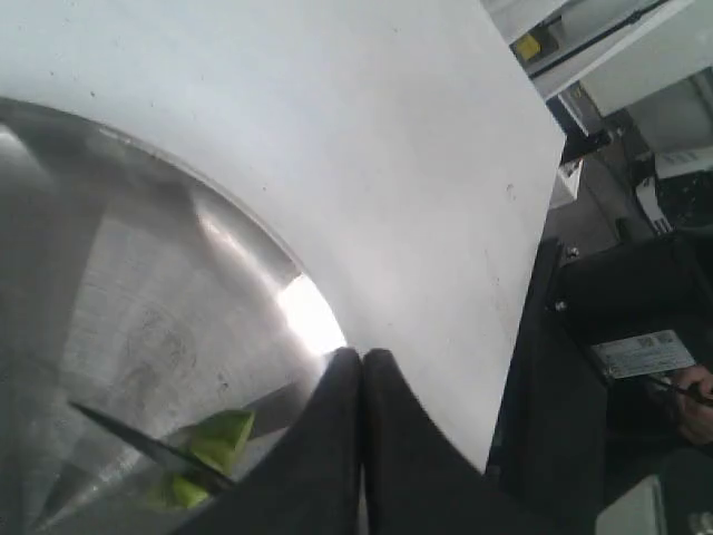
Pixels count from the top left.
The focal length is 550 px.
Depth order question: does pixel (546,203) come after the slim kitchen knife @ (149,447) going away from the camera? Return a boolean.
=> True
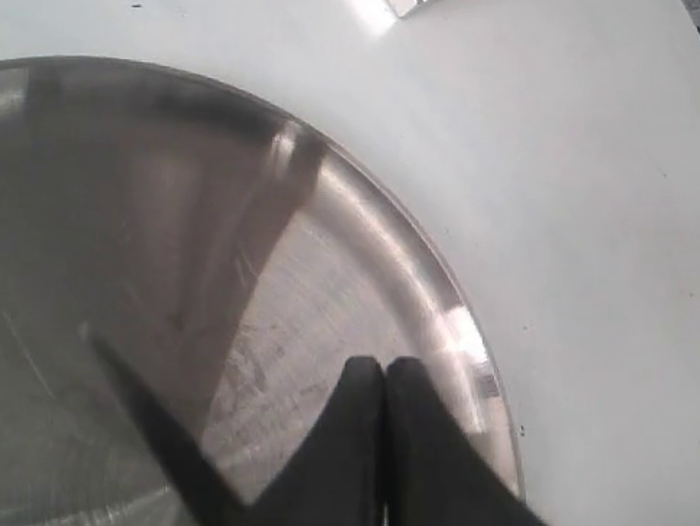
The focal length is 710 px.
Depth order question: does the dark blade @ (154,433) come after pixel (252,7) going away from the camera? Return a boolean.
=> False
